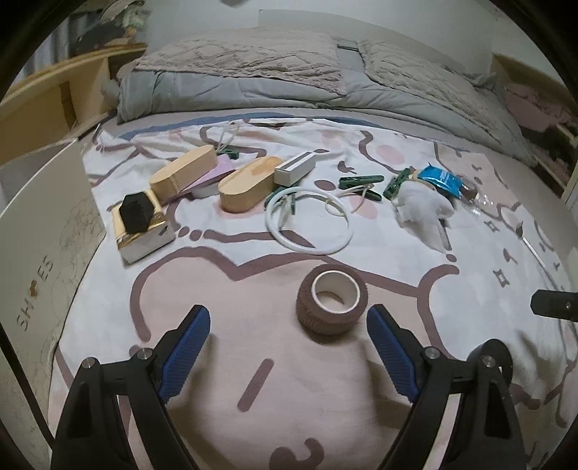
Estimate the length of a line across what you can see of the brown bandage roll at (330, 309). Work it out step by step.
True size ≈ 4.4 cm
Edges: (326, 335), (338, 264)
Apparent size = √((338 - 326)² + (335 - 264)²) = 72 px
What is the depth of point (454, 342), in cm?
12.1
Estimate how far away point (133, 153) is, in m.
0.279
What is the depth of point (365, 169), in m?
0.276
